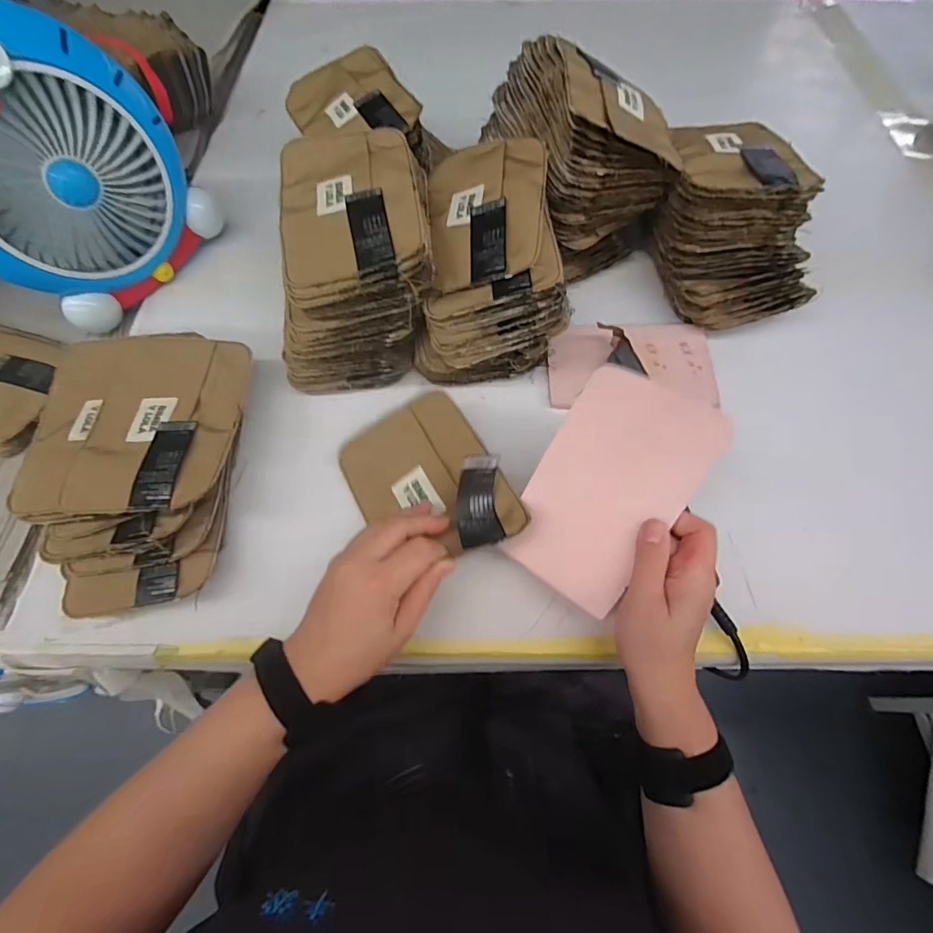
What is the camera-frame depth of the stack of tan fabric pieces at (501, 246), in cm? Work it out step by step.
Edge pixels: (492, 140), (491, 380)
Physical size across the view ≈ 25.5 cm
Size in the image = √((492 - 491)² + (380 - 140)²) = 240 px
Focal length ≈ 460 px
Depth = focal length × physical size / size in the image = 460 × 25.5 / 240 = 48.9 cm
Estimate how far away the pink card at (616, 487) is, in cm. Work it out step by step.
Edge pixels: (676, 391), (539, 579)
Physical size across the view ≈ 18.3 cm
Size in the image = √((676 - 539)² + (579 - 391)²) = 233 px
Depth = focal length × physical size / size in the image = 460 × 18.3 / 233 = 36.1 cm
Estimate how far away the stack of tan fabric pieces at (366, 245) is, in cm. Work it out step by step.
Edge pixels: (352, 130), (359, 389)
Physical size across the view ≈ 27.4 cm
Size in the image = √((359 - 352)² + (389 - 130)²) = 259 px
Depth = focal length × physical size / size in the image = 460 × 27.4 / 259 = 48.7 cm
